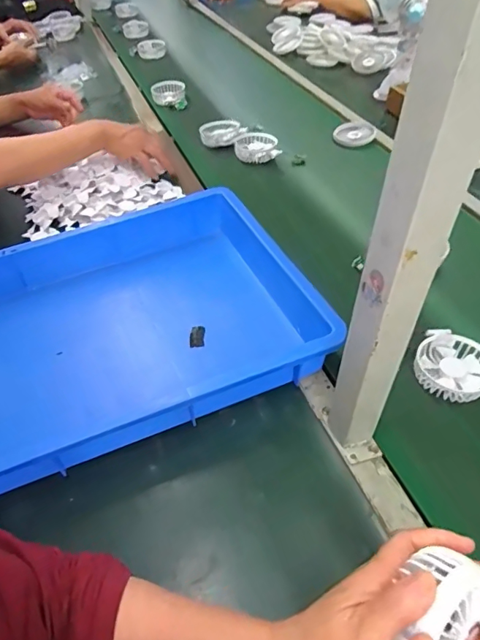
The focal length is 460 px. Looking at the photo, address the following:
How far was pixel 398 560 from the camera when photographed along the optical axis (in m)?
0.32

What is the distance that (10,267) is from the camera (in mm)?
684

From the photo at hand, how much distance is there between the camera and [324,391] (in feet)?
1.92

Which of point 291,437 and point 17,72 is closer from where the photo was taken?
point 291,437

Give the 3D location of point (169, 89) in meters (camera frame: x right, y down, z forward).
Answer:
(-0.182, -0.584, 1.179)

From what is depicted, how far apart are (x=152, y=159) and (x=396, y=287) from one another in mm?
707

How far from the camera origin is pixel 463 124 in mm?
283

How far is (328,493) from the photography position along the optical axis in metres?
0.50

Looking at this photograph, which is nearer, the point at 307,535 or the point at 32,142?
the point at 307,535

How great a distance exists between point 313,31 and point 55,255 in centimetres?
111.2

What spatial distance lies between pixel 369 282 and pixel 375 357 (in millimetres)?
76

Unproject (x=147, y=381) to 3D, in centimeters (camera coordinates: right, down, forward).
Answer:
(-14.5, 9.6, 69.6)

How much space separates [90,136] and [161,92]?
1.424 ft

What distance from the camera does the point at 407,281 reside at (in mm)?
365

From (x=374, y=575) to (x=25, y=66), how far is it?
1.54m

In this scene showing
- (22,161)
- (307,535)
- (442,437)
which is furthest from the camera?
(22,161)

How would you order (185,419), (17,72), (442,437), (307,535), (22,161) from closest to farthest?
(307,535), (185,419), (442,437), (22,161), (17,72)

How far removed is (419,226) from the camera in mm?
330

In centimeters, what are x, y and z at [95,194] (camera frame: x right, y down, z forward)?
(-27.2, -23.3, 84.6)

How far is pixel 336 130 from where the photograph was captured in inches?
41.56

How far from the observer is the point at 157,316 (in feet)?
2.31

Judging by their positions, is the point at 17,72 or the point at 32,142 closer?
the point at 32,142

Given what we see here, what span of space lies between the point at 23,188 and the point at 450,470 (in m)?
0.91
